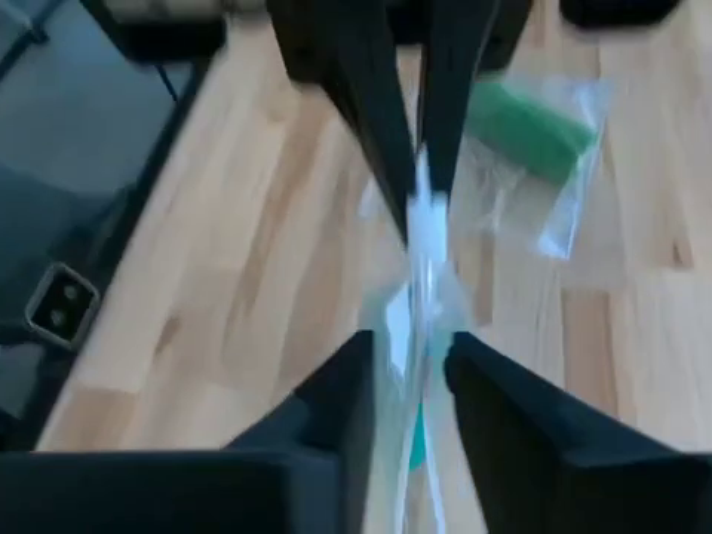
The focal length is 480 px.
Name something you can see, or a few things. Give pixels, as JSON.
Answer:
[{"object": "film", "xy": [419, 297]}]

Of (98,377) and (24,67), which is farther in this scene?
(24,67)

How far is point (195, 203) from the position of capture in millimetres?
384

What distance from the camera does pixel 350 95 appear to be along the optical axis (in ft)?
0.381

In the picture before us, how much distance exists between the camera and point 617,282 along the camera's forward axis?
12.18 inches

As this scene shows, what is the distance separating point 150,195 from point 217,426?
7.97 inches

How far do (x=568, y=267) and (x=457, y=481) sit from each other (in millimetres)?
157

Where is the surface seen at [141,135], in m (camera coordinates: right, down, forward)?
(-0.668, -0.410, 1.515)

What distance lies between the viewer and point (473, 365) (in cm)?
8.7

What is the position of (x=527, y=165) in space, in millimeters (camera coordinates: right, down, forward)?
(127, -75, 353)

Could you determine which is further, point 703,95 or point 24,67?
point 24,67

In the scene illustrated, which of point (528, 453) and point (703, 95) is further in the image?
point (703, 95)

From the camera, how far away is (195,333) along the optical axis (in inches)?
12.89

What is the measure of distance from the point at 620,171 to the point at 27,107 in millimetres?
1904

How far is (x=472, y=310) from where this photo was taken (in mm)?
311

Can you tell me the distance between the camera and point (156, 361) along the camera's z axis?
12.60 inches

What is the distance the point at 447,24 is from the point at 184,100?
39.1cm

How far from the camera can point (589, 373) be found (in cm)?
28.3
